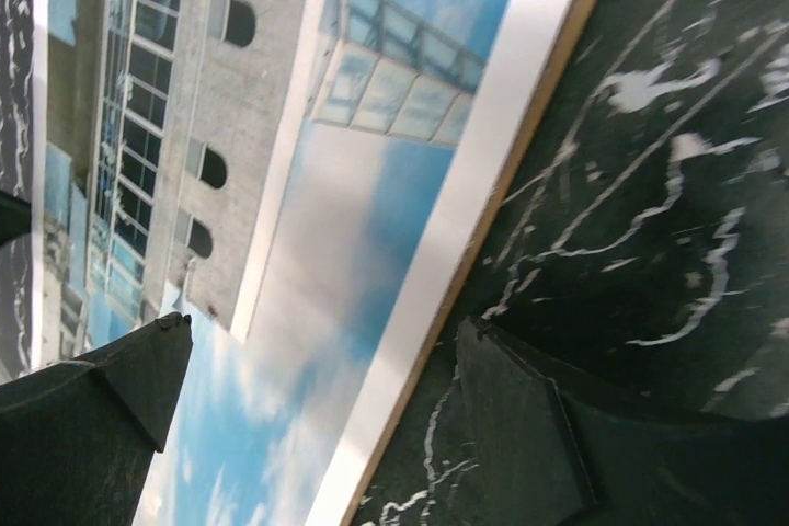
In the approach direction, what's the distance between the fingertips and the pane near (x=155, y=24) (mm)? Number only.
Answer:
149
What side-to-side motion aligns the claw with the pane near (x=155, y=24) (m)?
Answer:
left: 0.080
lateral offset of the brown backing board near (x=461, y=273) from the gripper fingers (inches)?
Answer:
right: 1.8
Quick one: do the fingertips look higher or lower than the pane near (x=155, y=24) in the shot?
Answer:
lower
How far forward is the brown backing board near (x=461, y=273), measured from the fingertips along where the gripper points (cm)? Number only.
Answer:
1.2
